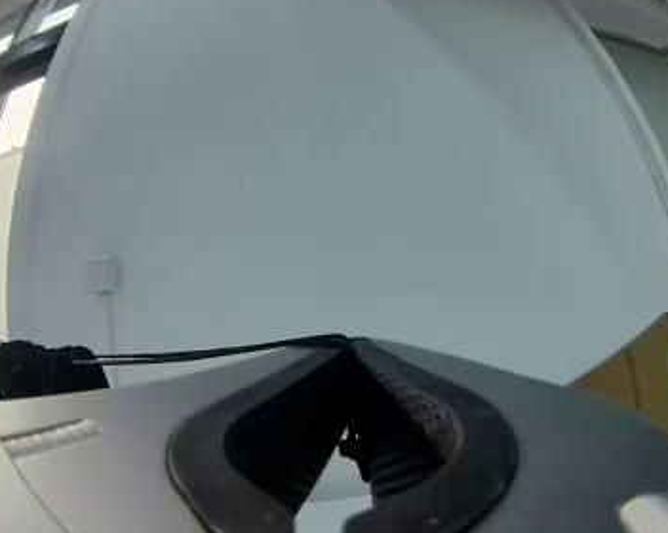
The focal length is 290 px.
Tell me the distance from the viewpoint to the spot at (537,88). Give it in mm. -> 750 millimetres
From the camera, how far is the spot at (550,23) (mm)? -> 808 millimetres
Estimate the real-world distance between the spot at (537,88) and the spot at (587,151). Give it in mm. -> 291 millimetres
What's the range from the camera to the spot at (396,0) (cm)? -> 75.2 centimetres
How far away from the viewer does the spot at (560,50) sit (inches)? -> 31.1 inches
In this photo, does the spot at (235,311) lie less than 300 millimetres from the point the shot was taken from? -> no
